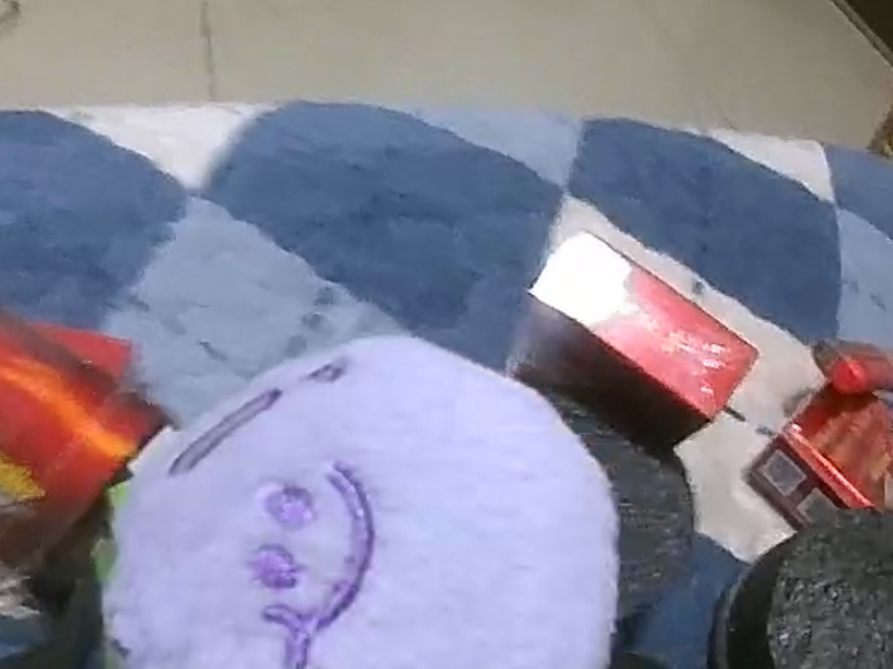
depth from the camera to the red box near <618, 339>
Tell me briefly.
20.9 centimeters or so.
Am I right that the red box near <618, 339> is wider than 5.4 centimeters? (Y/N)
N
